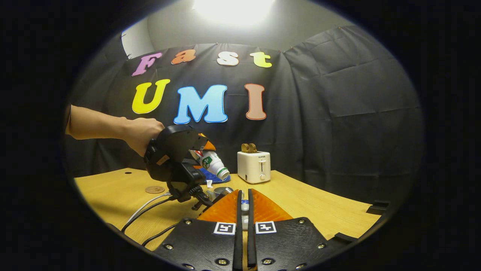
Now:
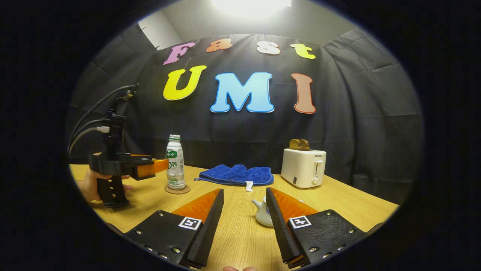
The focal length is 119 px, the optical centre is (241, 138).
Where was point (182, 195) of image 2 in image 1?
[159, 195]
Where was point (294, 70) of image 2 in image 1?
[249, 80]
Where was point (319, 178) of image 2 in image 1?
[265, 174]
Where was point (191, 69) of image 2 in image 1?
[156, 82]
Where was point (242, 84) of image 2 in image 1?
[201, 97]
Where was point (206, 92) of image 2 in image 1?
[170, 105]
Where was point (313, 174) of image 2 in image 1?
[260, 171]
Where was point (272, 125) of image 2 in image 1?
[227, 132]
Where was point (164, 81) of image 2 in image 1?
[132, 94]
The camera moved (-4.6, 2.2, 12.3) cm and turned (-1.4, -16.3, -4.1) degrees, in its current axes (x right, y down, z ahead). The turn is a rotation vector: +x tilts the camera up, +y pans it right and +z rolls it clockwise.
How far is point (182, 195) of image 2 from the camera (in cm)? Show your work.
In image 1: (159, 195)
Lens distortion: too large to triangulate
Depth ≈ 30.0 cm
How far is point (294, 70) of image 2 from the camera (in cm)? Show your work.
In image 1: (249, 80)
Lens distortion: too large to triangulate
Depth ≈ 66.8 cm
